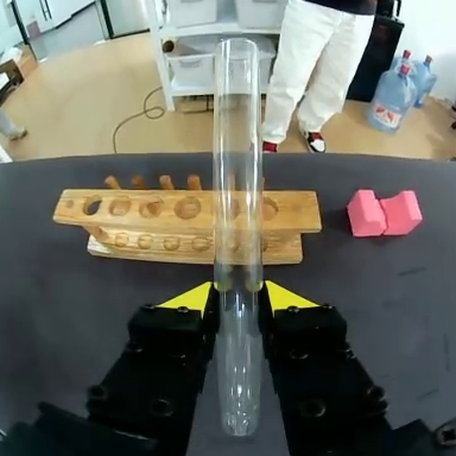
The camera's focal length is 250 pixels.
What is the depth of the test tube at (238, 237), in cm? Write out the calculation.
True size ≈ 2.0 cm
Endpoints: (214, 237), (261, 237)
Size in pixels = 261 − 214 = 47 px
Depth = focal length × true size / size in pixels = 250 × 2.0 / 47 = 10.6 cm
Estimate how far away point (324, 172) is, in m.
0.327
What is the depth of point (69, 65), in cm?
218.9
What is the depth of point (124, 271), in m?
0.245
